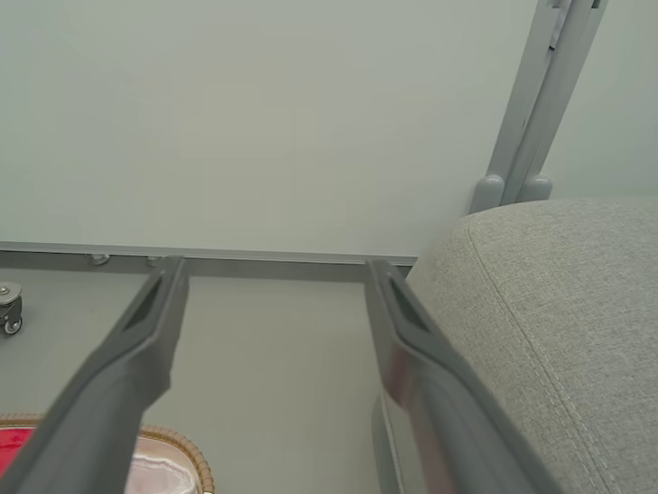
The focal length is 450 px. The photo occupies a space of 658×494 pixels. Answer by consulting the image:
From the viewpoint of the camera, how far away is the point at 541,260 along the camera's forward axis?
355 mm

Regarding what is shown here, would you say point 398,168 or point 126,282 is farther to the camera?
point 126,282

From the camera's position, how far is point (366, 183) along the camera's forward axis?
700 mm

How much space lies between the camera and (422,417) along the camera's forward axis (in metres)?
0.08

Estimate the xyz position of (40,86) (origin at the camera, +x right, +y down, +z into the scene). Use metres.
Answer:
(-0.408, -0.229, 0.564)

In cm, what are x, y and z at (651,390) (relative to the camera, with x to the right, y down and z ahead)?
(17.1, 7.7, 26.1)

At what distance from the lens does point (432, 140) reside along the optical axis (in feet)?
2.18

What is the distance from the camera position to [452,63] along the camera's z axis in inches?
23.69

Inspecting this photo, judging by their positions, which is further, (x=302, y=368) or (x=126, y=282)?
(x=126, y=282)

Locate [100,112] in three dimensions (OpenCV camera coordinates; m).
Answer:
(-0.331, -0.196, 0.597)

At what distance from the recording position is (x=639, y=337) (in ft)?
0.94

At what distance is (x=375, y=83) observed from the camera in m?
0.61

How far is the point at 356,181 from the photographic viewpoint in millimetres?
697

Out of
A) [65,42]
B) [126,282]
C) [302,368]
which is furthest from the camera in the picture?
[126,282]

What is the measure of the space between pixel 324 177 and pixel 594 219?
0.38m

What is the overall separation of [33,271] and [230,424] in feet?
1.69

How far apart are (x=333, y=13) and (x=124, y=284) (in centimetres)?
57.5

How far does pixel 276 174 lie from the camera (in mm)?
679

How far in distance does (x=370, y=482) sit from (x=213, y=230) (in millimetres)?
436

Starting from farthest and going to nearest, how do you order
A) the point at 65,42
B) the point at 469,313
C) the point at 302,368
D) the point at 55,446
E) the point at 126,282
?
1. the point at 126,282
2. the point at 302,368
3. the point at 65,42
4. the point at 469,313
5. the point at 55,446

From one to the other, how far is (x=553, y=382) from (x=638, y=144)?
559 mm

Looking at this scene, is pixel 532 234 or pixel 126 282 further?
pixel 126 282

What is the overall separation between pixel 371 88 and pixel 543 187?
1.001 ft
